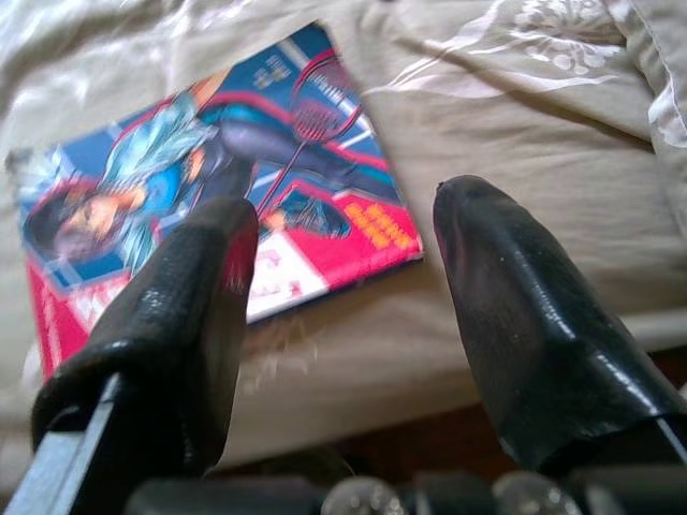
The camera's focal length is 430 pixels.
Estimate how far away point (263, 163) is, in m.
0.250
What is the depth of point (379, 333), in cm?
22.2
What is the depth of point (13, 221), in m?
0.267
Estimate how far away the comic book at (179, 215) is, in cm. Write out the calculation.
Physical span ~ 21.9 cm
Endpoints: (29, 275), (376, 137)
Span in pixels = sqrt((376 - 29)**2 + (275 - 137)**2) = 373 px
Distance from the camera = focal length * physical span / span in pixels = 430 * 21.9 / 373 = 25.2 cm
